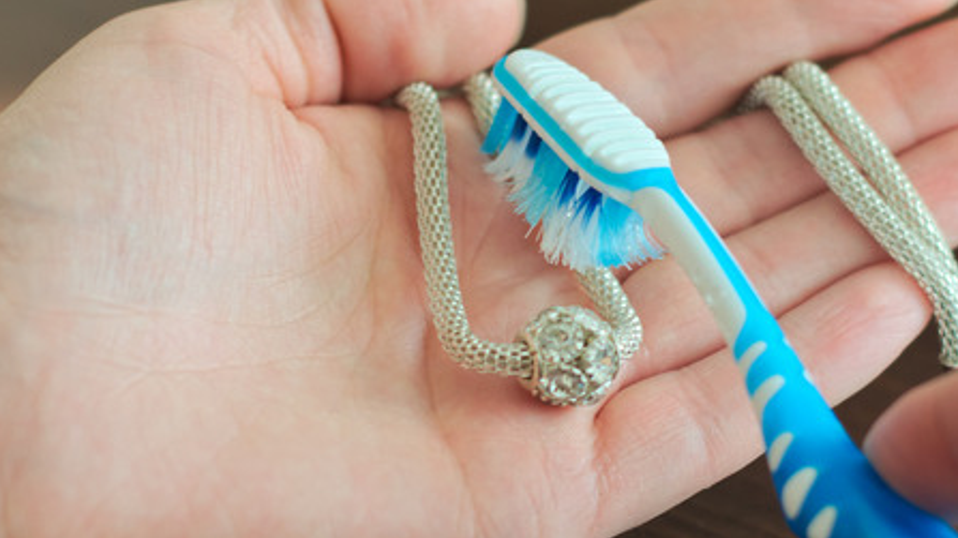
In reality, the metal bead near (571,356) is fifteen millimetres wide.
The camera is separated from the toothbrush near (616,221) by three hundred sixty-two millimetres.
